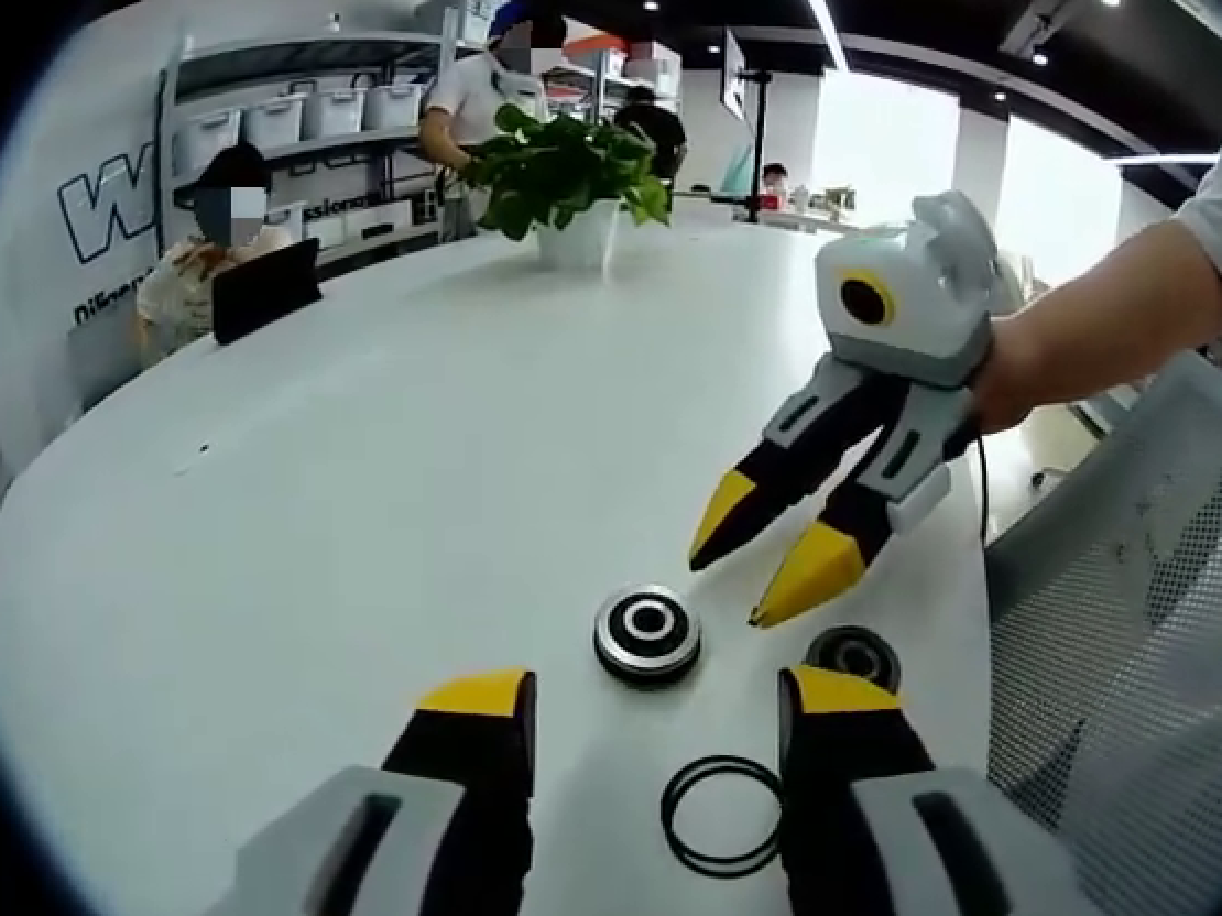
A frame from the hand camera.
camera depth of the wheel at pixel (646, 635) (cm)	17
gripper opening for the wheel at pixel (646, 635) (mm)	42
